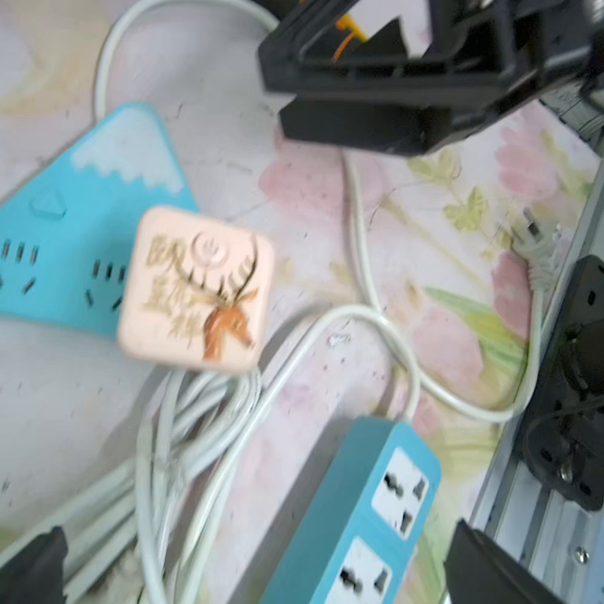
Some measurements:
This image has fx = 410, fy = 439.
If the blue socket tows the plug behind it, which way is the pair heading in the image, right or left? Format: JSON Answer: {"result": "left"}
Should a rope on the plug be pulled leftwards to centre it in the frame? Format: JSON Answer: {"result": "no"}
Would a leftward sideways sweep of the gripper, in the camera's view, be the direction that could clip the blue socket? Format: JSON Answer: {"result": "yes"}
